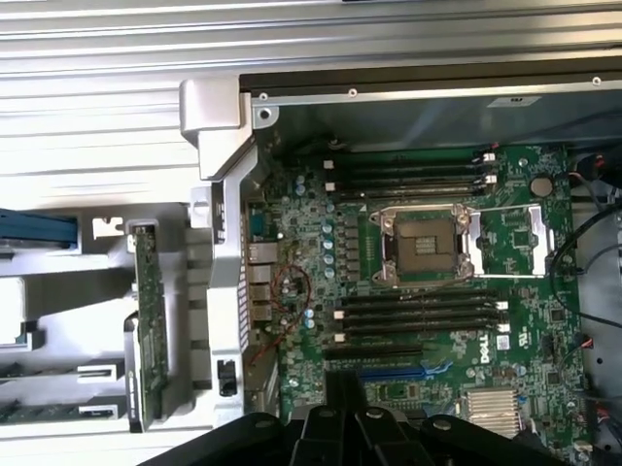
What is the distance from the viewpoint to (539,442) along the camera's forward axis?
1.012ft

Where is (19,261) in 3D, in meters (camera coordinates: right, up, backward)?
(-0.286, -0.024, -0.373)

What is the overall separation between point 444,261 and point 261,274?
17.1 cm

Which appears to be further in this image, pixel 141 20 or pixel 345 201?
pixel 141 20

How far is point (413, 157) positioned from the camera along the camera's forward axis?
365 millimetres

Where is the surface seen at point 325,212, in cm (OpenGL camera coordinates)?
(1.4, 2.4, -36.4)

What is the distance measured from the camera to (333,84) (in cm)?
21.4

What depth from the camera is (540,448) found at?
12.10 inches

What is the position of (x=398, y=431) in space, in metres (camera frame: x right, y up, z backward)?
(0.023, -0.050, -0.097)

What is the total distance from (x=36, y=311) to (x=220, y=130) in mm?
167

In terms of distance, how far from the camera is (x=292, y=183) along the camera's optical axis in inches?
14.38

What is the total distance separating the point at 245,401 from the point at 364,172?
0.762 ft

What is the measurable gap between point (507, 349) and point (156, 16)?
0.481 meters

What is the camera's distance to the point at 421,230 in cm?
36.1

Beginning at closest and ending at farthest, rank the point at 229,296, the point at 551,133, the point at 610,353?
the point at 229,296 → the point at 551,133 → the point at 610,353

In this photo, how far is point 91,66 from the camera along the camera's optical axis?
39.1 centimetres

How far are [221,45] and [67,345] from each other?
336mm

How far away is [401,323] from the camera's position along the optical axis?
35.7 centimetres

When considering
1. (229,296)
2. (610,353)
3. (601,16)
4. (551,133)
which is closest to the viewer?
(229,296)

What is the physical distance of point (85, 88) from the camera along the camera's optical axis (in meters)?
0.390

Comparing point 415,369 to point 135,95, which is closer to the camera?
point 415,369

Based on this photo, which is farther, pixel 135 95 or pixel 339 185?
pixel 135 95

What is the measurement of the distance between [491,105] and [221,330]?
22.9 centimetres
